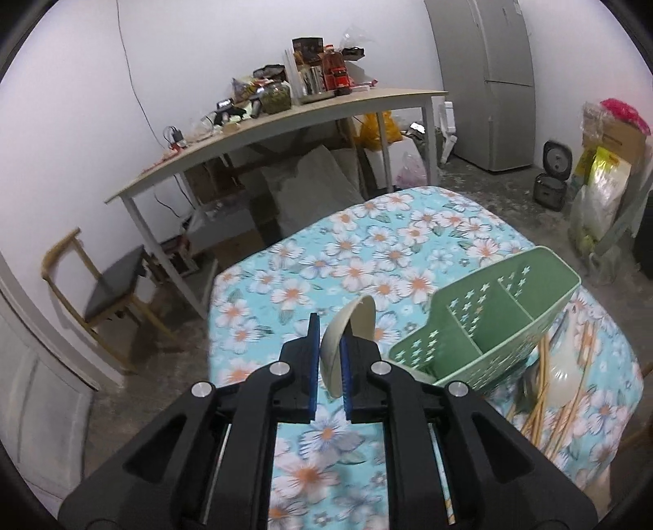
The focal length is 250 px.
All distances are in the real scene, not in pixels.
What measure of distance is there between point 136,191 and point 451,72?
2.28 metres

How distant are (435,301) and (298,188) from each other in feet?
3.54

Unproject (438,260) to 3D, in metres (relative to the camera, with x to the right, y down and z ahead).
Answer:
(0.178, 0.001, 0.378)

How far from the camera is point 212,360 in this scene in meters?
0.33

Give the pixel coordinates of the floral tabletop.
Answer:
(359, 253)

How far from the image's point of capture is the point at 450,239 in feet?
1.33

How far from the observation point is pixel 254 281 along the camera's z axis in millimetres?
445

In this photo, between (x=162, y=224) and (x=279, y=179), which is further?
(x=162, y=224)

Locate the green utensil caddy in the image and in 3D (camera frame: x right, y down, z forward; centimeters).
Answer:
(489, 326), at (16.5, 6.8, 21.0)

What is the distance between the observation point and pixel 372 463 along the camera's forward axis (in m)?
0.19

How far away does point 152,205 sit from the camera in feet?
4.94

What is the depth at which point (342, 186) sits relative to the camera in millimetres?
1333

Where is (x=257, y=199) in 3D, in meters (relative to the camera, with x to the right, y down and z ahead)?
(-0.365, -0.309, 1.244)

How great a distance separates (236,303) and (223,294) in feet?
0.15

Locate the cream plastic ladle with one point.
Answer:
(354, 328)

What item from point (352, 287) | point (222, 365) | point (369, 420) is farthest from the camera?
point (352, 287)

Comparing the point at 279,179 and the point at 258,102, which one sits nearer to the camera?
the point at 258,102

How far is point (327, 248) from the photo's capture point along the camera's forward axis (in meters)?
0.46

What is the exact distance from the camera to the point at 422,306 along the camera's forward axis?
324 mm

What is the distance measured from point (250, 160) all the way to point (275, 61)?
2.711 ft
